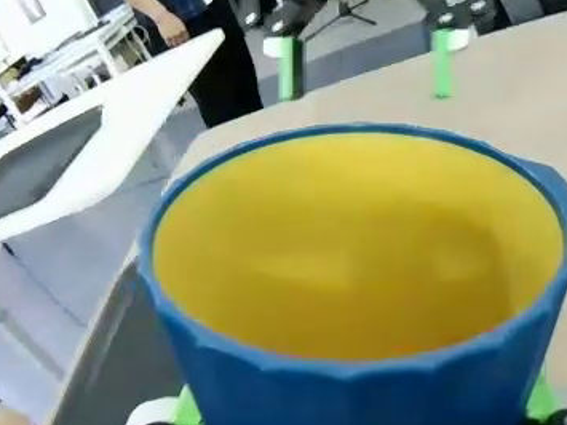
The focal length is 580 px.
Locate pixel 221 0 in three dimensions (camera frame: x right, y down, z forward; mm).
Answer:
(-254, -804, 2116)

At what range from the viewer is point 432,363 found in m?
0.069

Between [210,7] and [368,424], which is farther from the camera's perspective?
[210,7]

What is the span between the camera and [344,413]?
0.073m

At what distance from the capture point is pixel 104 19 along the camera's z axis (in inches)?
165.01

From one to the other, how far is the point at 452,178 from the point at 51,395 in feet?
7.301

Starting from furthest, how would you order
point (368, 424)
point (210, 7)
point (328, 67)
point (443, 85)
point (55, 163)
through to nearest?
point (328, 67) → point (210, 7) → point (55, 163) → point (443, 85) → point (368, 424)

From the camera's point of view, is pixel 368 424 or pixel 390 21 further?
pixel 390 21

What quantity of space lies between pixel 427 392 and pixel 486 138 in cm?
43.1

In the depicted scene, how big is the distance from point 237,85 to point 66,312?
125.2cm

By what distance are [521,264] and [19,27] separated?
437.8 cm

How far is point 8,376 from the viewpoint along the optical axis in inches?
89.83

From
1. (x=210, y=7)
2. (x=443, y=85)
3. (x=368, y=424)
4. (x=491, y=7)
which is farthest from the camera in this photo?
(x=210, y=7)

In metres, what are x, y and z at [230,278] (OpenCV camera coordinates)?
(-0.012, 0.014, 0.125)

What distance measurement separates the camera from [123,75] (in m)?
1.348

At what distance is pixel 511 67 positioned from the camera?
53.2 cm

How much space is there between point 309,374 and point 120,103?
1.174 m

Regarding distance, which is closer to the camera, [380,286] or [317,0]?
[380,286]

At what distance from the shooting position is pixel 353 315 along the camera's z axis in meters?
0.143

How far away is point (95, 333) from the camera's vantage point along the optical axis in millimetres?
515

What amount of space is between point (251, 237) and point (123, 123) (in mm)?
974

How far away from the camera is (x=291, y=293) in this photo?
0.451ft

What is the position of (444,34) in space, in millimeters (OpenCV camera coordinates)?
(88, -100, 303)
